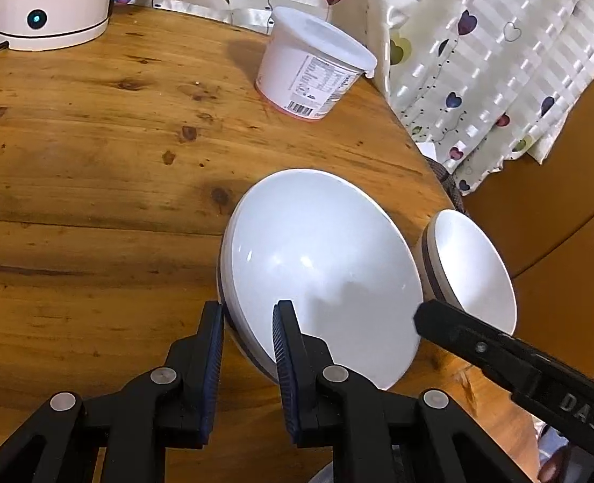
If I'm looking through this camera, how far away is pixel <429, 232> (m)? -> 0.218 m
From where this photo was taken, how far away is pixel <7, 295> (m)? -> 0.116 m
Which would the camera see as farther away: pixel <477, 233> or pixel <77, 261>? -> pixel <477, 233>
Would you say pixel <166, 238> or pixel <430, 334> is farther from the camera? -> pixel <166, 238>
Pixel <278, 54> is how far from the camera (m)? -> 0.282 m
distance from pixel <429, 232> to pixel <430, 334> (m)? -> 0.093 m
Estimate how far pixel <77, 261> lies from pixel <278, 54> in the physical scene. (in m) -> 0.256 m
